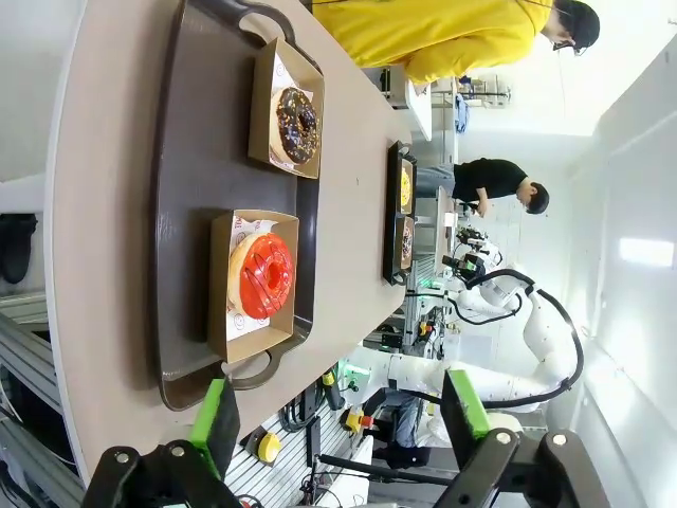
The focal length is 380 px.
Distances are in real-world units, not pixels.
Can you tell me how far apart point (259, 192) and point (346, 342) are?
0.422 m

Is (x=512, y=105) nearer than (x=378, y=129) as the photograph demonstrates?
No

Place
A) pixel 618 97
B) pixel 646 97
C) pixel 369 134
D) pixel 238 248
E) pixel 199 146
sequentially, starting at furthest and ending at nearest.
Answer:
pixel 618 97
pixel 646 97
pixel 369 134
pixel 238 248
pixel 199 146

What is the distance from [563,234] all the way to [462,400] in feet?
16.968

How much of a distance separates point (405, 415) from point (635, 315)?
225.4 cm

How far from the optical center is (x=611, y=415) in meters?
2.723

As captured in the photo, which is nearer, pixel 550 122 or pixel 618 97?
pixel 618 97

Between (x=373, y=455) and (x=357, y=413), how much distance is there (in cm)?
245.4

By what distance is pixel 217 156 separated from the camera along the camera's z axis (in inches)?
13.90

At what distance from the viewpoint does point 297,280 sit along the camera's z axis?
51.9 cm

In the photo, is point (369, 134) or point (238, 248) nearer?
point (238, 248)

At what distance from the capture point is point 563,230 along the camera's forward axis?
4371mm

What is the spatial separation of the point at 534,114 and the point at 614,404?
140.77 inches

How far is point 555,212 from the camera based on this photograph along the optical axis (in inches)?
173.11

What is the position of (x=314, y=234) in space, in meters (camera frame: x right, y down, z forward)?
(-0.031, -0.034, 0.523)

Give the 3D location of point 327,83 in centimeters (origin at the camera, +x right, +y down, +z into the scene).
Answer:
(-1.7, -29.0, 58.7)

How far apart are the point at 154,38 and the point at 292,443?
2.938ft

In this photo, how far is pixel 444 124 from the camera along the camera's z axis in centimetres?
369.5

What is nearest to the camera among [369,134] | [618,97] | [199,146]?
[199,146]

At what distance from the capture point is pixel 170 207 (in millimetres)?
304

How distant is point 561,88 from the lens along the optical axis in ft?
12.971

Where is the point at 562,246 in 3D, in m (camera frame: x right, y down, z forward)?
(2.916, -0.174, 4.396)

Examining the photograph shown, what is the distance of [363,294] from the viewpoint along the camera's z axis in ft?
2.740
